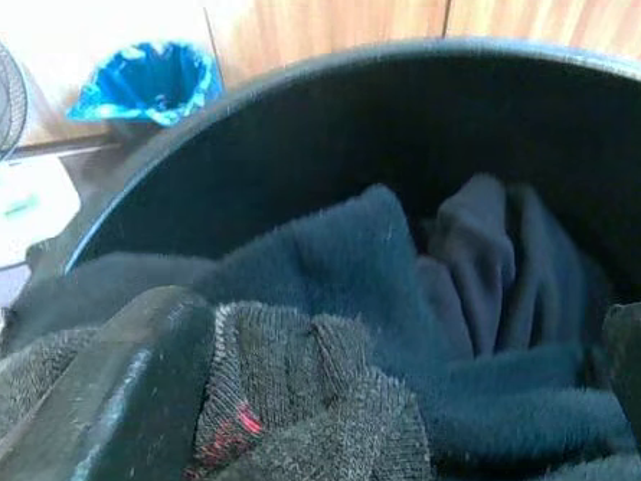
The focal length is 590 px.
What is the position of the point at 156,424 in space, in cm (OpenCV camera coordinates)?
(-2.1, 2.3, 7.5)

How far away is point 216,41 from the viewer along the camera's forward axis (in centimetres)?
114.4

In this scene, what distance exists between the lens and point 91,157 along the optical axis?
1.40 meters

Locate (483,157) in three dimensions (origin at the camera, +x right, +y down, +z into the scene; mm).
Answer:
(76, -39, 268)

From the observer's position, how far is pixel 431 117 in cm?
26.1

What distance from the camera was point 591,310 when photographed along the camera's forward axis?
253mm

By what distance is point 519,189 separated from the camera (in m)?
0.27

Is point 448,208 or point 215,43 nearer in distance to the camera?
point 448,208

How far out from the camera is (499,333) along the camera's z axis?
22.9cm

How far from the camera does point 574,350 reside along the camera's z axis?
0.23m

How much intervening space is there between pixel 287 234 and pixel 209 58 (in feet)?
3.49

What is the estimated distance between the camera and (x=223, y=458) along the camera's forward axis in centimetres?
9.2

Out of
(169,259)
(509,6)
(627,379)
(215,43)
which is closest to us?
(627,379)

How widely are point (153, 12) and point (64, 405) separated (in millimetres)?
1133

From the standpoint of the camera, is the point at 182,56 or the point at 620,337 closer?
the point at 620,337

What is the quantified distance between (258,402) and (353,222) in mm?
97

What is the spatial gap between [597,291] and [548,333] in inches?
1.72

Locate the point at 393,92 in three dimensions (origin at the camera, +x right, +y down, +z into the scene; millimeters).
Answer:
(32, -64, 254)

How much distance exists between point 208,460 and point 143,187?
0.14m

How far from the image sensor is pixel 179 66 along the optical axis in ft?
3.93

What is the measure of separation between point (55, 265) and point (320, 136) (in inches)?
4.95

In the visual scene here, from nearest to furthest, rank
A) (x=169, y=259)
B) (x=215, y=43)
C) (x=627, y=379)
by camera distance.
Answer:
1. (x=627, y=379)
2. (x=169, y=259)
3. (x=215, y=43)

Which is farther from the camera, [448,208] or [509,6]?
[509,6]
